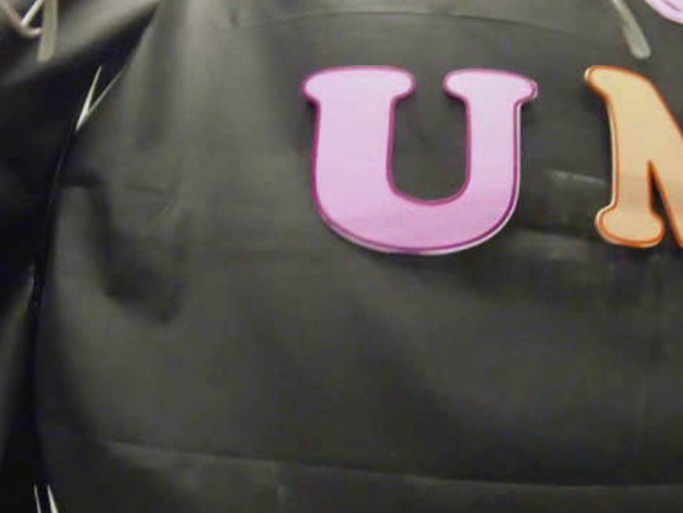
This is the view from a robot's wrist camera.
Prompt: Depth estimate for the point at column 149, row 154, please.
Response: Roughly 57.2 centimetres.

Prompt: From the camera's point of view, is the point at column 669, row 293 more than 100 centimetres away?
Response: Nope.

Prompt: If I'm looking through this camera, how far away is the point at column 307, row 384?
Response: 50.4 centimetres from the camera.

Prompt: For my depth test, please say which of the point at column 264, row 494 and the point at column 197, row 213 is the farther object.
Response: The point at column 197, row 213 is farther.

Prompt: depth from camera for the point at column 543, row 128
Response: 54.9 centimetres from the camera.

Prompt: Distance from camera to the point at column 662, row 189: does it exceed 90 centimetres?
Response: Nope.

